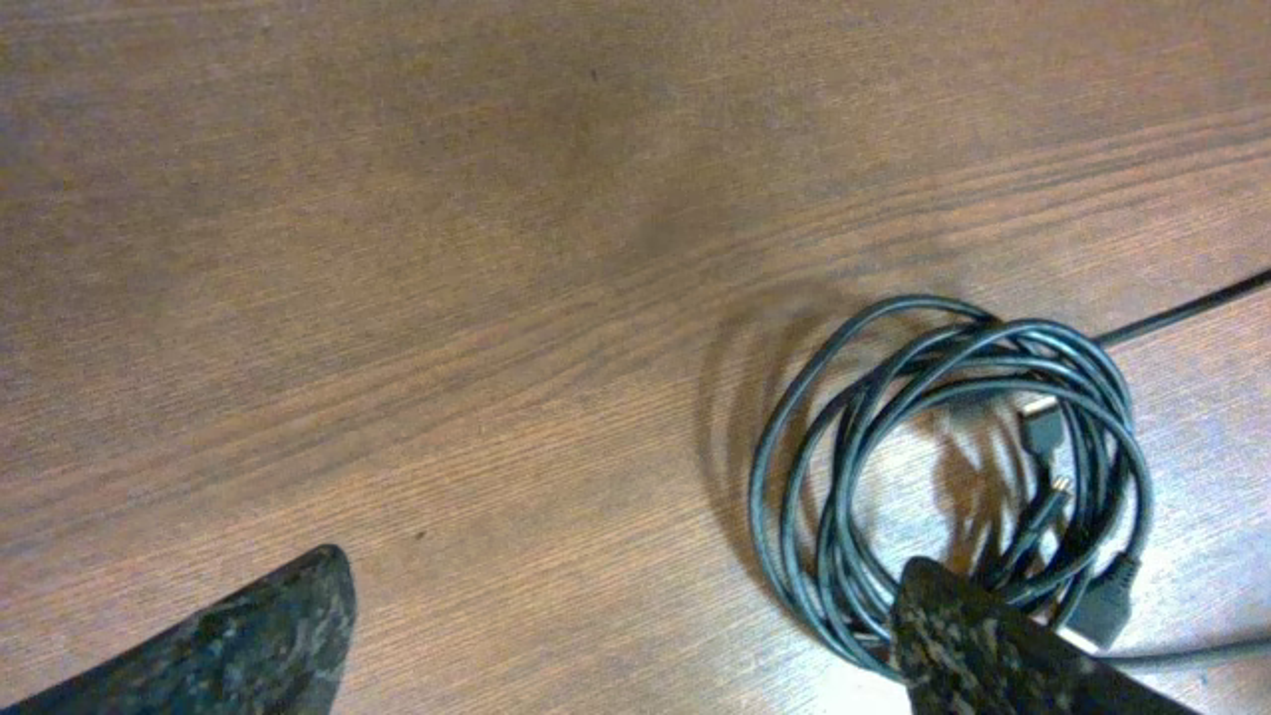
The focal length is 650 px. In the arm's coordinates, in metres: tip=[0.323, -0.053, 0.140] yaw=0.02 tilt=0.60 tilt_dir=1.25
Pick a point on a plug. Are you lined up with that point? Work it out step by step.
Plug: at (1101, 616)
Where the gripper would land if it went straight down: (543, 487)
Offset right in the picture ≈ 0.248 m
Offset up in the picture ≈ -0.060 m
Picture right, in the arm's axes = (cos(yaw), sin(yaw)) = (cos(0.02), sin(0.02)) = (1.000, 0.020)
Picture up, in the arm's axes = (-sin(yaw), cos(yaw)) = (-0.020, 1.000)
Move = offset right × picture right + offset up × picture up = 0.248 × (1.000, 0.020) + (-0.060) × (-0.020, 1.000) = (0.249, -0.055) m
Target = tip + move = (0.323, -0.053) + (0.249, -0.055) = (0.572, -0.108) m
Distance to move = √(0.249² + (-0.055)²) = 0.255 m
Lined up (within 0.02 m)? 0.255 ≥ 0.02, so no
